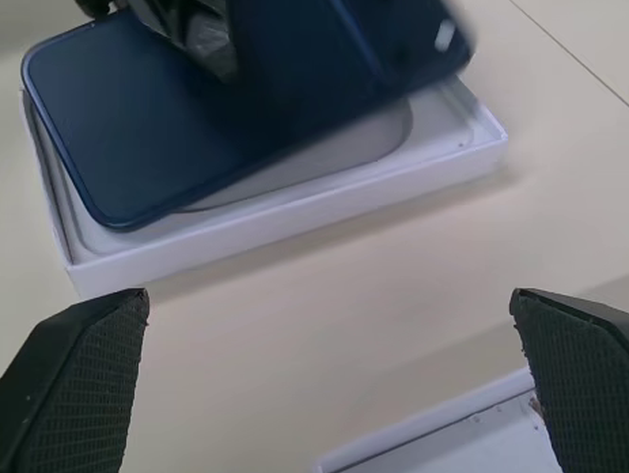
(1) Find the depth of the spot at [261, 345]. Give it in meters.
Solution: 0.170
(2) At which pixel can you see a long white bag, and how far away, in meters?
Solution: not in this picture
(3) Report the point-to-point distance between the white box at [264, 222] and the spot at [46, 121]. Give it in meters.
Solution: 0.083
